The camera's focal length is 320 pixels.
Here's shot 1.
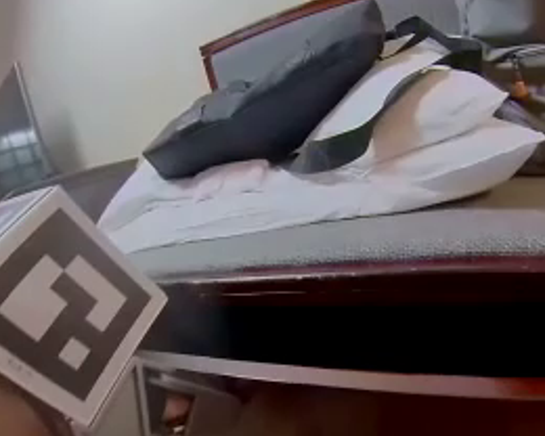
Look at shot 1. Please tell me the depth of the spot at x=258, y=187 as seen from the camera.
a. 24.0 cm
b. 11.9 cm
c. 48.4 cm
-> c
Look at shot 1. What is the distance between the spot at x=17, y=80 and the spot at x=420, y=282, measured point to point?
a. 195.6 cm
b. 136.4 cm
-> b
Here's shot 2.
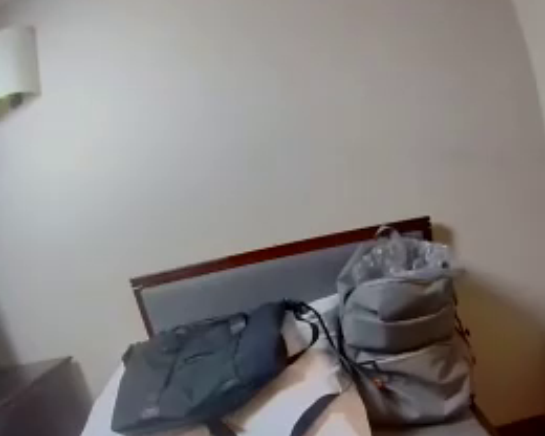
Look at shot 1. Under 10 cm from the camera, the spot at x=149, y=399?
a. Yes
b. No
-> b
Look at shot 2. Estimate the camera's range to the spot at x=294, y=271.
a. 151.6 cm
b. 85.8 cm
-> b
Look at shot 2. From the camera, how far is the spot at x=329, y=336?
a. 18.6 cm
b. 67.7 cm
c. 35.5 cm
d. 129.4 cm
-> b
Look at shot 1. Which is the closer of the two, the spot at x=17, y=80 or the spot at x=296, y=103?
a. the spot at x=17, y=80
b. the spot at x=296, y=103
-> b
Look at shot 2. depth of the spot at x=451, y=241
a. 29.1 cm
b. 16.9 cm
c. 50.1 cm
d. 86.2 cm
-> d
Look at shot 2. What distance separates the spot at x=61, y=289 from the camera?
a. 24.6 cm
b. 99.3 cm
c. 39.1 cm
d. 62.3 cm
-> b
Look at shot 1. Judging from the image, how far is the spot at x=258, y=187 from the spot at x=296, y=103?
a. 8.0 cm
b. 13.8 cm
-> b
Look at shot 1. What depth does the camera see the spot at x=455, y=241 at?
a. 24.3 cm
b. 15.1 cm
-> a
